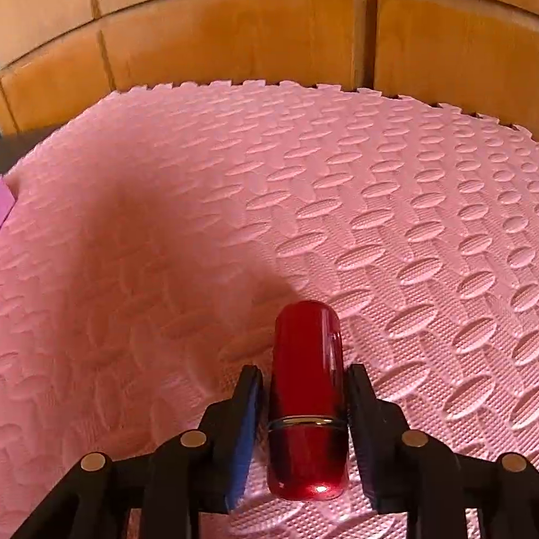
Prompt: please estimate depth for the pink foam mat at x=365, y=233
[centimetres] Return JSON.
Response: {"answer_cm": 18.4}

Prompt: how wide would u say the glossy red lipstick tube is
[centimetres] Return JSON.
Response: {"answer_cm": 2.5}

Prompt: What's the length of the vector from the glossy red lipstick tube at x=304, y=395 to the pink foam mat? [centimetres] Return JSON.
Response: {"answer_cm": 10.9}

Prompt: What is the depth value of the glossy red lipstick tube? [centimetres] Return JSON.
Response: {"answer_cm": 10.3}

